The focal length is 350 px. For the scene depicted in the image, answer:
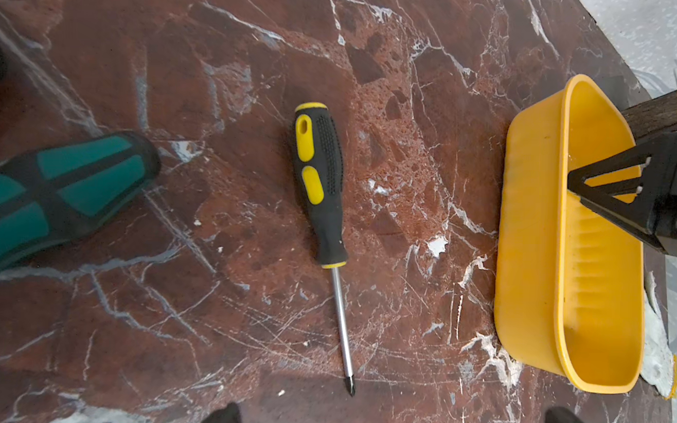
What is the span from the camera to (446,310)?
0.250m

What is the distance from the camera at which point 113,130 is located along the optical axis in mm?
166

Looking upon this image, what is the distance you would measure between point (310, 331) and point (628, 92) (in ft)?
2.073

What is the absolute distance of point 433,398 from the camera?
9.17 inches

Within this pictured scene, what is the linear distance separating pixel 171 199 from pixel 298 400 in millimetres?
115

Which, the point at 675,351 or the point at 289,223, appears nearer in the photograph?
the point at 289,223

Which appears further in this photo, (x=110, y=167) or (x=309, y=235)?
(x=309, y=235)

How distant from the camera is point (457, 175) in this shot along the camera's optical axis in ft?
0.901

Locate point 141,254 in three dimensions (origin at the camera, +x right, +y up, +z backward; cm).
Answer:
(-8.4, -1.8, -16.4)

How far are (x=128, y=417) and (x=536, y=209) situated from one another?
27.4 centimetres

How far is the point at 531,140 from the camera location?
0.908 feet

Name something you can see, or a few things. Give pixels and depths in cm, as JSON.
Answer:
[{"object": "yellow storage box", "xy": [528, 243], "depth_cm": 25.3}, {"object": "green-and-black handle", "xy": [31, 201], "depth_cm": 12.6}, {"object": "black-and-yellow screwdriver", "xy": [322, 191], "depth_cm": 18.9}]

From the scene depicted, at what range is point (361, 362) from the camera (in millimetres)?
209

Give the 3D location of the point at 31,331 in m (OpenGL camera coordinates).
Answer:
(-0.112, -0.042, -0.144)

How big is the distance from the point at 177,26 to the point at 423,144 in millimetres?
163

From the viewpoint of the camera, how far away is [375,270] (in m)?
0.223

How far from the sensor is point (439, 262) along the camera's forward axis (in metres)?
0.252
